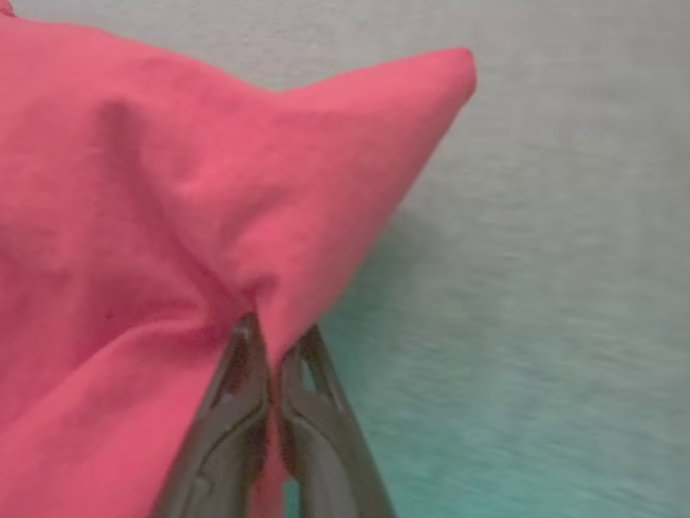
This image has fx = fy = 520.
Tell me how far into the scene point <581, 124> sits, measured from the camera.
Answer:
17.7cm.
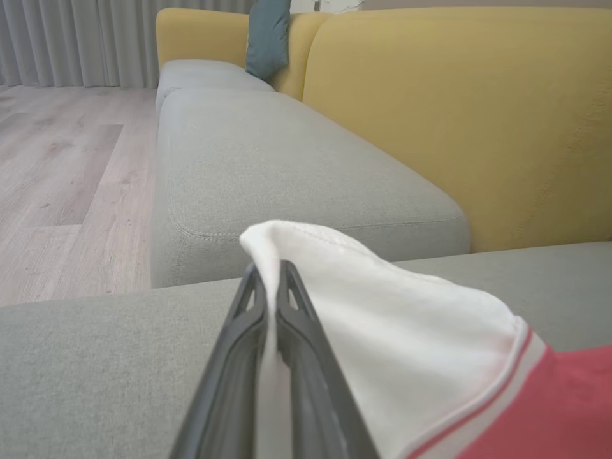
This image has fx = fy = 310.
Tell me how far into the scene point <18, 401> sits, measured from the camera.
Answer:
16.6cm.
